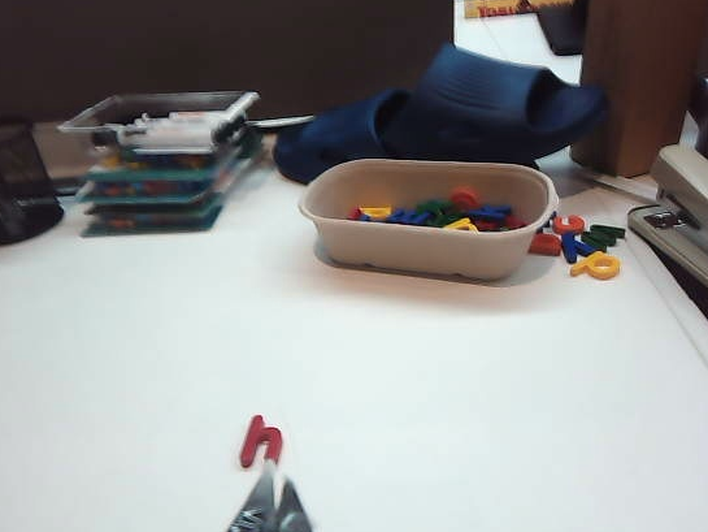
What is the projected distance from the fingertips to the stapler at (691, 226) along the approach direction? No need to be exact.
327 mm
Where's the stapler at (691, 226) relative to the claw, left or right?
right
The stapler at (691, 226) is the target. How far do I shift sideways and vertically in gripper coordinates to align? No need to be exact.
right by 265 mm, down by 121 mm
